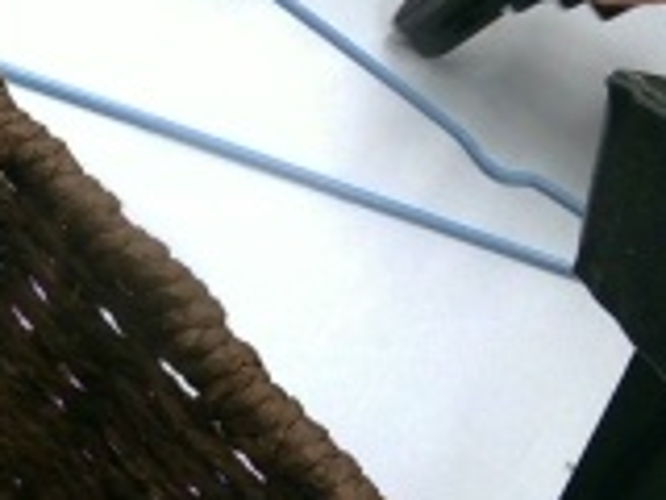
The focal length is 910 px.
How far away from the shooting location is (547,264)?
0.36 metres

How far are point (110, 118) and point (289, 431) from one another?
0.620 feet

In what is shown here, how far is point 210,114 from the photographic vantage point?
315mm

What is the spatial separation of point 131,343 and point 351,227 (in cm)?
18.4

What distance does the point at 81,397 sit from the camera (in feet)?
0.54

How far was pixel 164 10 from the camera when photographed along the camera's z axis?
0.33 meters

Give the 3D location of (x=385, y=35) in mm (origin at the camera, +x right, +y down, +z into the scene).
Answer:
(21, -91, 384)

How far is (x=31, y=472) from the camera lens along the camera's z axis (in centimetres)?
19.9

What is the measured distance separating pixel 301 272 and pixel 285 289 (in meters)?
0.01

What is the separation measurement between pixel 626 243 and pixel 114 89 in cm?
22.7

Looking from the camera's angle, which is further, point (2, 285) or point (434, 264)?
point (434, 264)

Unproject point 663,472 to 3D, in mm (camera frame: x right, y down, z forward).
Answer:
(128, 87, 372)

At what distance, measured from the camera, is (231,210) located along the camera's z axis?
29.9cm

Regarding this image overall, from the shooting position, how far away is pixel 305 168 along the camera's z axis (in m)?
0.32

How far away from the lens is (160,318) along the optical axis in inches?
5.29

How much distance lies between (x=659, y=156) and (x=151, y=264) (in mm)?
71

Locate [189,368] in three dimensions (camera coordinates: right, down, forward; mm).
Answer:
(-22, 18, 135)

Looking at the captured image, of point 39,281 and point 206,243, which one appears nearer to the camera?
point 39,281

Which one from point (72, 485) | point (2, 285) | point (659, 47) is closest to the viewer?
point (2, 285)

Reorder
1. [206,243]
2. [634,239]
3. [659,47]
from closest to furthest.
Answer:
[634,239] < [206,243] < [659,47]

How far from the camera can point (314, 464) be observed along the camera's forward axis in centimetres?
13.1

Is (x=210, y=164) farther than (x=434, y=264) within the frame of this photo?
No

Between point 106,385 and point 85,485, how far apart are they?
3.8cm
